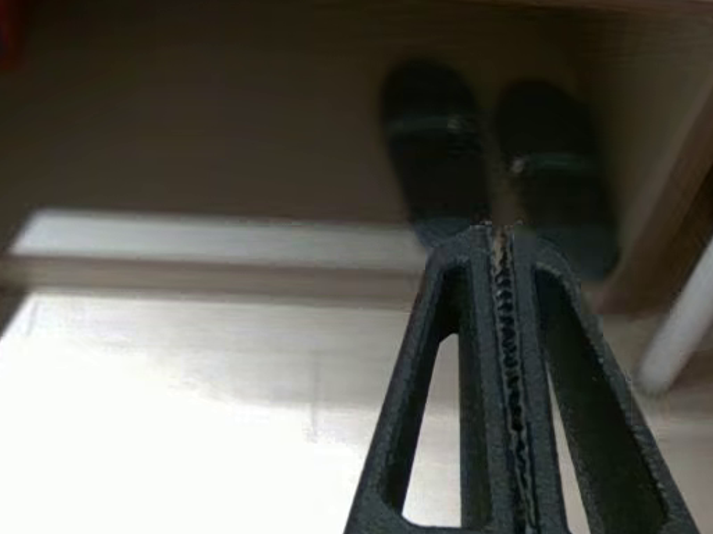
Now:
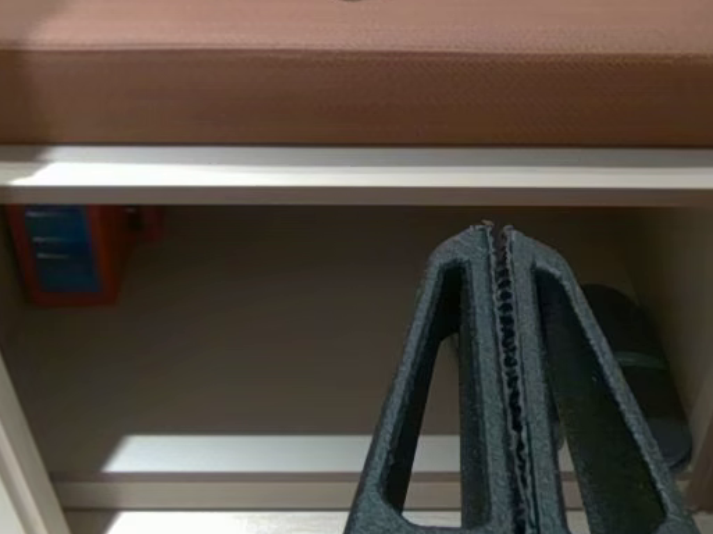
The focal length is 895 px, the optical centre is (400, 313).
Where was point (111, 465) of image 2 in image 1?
[22, 242]
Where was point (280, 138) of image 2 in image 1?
out of view
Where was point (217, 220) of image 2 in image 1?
out of view
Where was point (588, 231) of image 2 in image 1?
[536, 20]
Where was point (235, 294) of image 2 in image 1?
[153, 64]
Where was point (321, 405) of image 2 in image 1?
[244, 192]
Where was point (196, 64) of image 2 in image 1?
out of view
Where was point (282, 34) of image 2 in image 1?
out of view
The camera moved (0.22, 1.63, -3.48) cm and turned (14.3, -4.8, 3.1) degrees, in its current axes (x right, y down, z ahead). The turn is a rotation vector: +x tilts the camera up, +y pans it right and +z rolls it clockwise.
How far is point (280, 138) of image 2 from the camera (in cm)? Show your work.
In image 1: out of view, so can't triangulate
Depth ≈ 72.3 cm
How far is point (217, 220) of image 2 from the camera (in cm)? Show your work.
In image 1: out of view, so can't triangulate
Depth ≈ 123.0 cm
